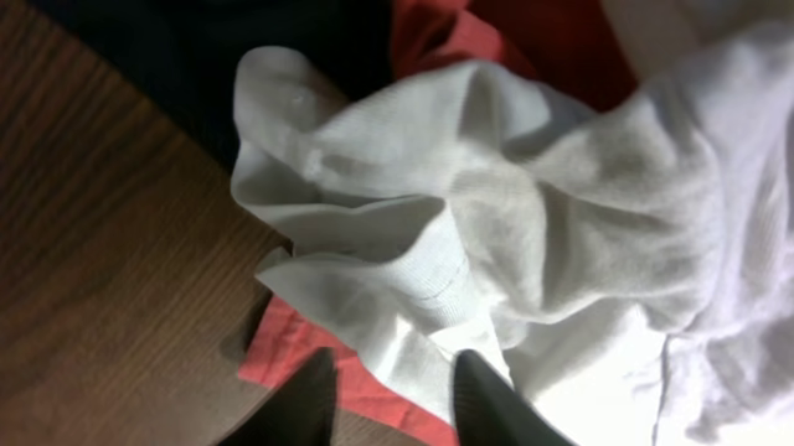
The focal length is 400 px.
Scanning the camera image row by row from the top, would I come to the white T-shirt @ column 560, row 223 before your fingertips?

Yes

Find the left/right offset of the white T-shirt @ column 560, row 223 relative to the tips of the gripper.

Right by 3 centimetres

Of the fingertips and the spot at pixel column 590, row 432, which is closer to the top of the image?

The fingertips

